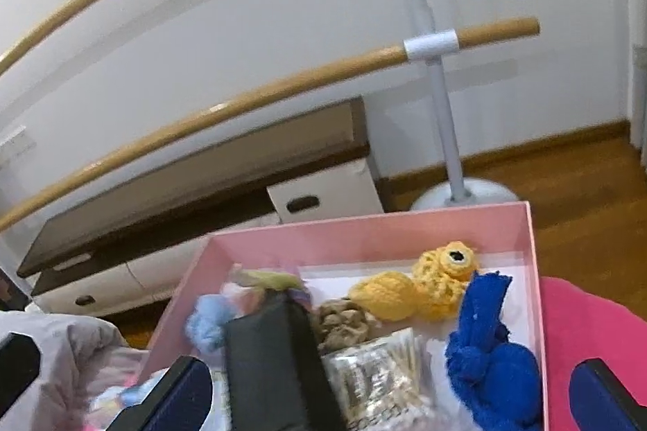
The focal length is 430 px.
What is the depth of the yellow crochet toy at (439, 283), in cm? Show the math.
Actual size: about 7.5 cm
Opposite edges: (372, 314), (477, 266)
Size in the image = sqrt((477 - 372)^2 + (314 - 266)^2) = 115 px
Distance from the camera = focal length * actual size / size in the image = 430 * 7.5 / 115 = 28.0 cm
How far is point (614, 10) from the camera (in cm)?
112.9
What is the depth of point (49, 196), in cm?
100.3
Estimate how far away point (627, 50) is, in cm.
123.0
